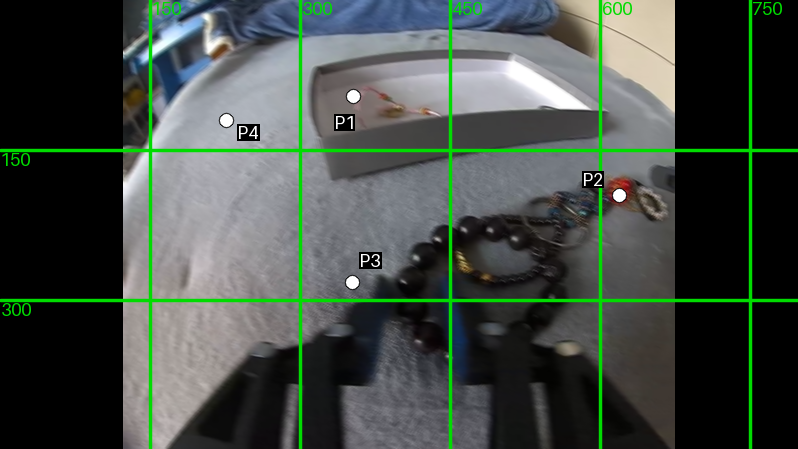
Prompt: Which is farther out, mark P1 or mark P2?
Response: The more distant is mark P1.

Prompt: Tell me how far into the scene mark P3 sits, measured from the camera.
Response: It's about 12.7 cm away.

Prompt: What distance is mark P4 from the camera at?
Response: I'd estimate 26.1 cm.

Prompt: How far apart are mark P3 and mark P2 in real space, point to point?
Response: Around 20.8 cm.

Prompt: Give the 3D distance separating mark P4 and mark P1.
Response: About 18.1 cm apart.

